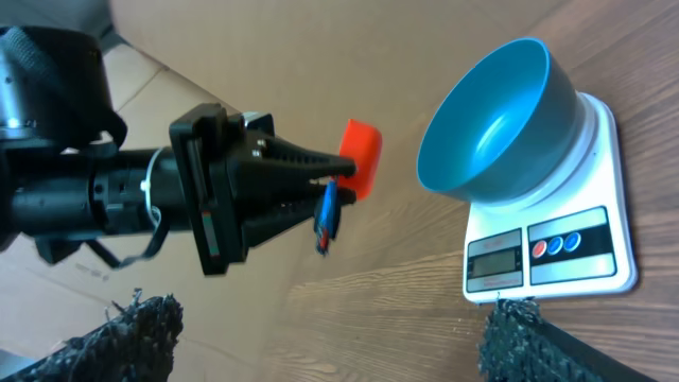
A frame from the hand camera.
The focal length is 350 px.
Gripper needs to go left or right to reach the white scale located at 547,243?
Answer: Right.
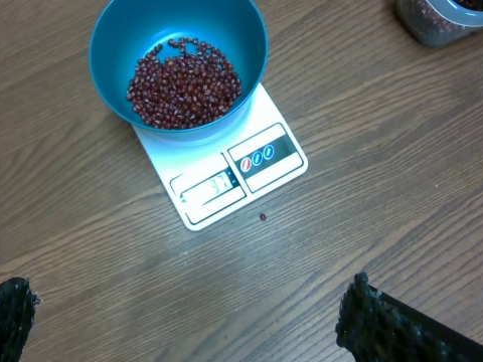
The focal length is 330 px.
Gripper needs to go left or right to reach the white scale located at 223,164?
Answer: Right.
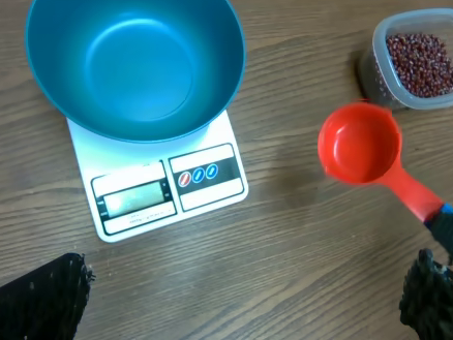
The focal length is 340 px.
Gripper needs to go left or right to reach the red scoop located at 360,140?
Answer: Right.
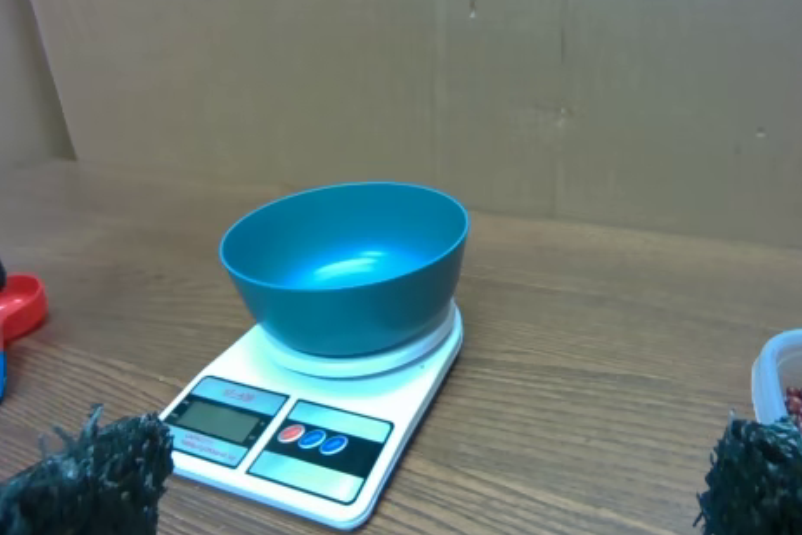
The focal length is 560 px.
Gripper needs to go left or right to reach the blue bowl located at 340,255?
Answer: Left.
